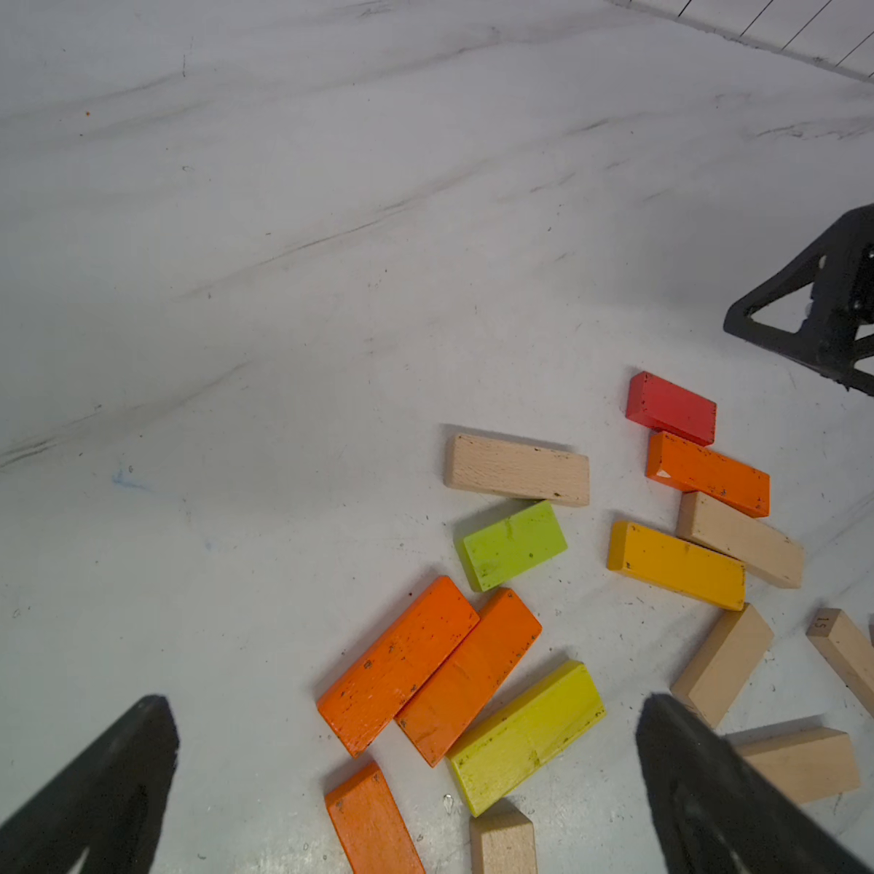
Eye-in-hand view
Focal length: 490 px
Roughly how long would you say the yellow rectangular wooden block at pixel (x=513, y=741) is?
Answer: ~3.5 inches
